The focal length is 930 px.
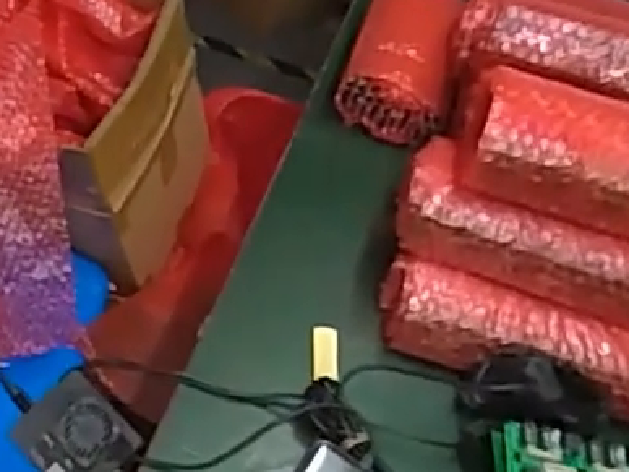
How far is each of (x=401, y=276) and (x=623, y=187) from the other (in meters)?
0.174

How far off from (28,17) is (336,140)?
368 mm

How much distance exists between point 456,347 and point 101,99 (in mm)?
476

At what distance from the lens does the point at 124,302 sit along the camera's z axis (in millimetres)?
1183

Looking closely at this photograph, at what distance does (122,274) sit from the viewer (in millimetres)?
1185

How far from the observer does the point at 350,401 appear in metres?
0.738

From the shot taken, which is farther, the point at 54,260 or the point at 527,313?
the point at 54,260

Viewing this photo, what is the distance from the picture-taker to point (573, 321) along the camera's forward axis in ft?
2.636

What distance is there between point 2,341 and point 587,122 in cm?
59.5

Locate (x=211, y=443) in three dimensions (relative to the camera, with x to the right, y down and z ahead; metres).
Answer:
(-0.077, 0.150, 0.699)

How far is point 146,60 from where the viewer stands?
982 mm

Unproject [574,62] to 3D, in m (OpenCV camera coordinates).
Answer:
(0.215, -0.151, 0.862)

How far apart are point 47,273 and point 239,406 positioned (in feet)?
1.054

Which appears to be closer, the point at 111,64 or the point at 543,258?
the point at 543,258

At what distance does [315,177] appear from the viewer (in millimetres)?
1025

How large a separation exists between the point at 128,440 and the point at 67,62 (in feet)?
1.686

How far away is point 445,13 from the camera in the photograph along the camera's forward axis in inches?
42.13

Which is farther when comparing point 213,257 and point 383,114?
point 213,257

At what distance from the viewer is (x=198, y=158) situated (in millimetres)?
1243

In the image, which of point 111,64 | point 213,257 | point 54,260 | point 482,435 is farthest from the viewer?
point 213,257

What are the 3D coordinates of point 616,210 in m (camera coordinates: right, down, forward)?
(0.214, -0.023, 0.763)

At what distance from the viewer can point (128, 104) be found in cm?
96.0

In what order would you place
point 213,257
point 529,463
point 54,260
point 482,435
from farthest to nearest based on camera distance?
point 213,257
point 54,260
point 482,435
point 529,463
